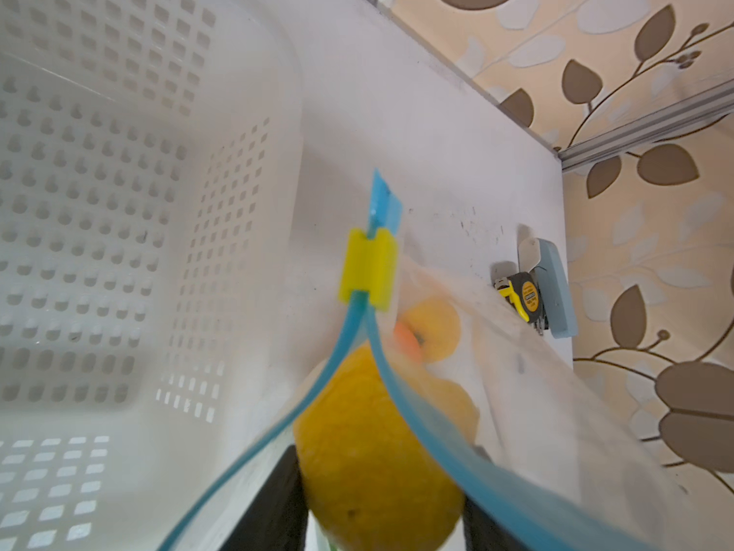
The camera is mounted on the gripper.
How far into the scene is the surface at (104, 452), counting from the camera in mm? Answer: 182 millimetres
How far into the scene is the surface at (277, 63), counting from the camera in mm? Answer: 195 millimetres
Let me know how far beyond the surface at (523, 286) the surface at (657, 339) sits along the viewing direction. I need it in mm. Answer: 87 millimetres
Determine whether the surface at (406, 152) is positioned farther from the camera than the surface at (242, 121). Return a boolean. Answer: true
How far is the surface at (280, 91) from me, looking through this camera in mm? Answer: 193 millimetres
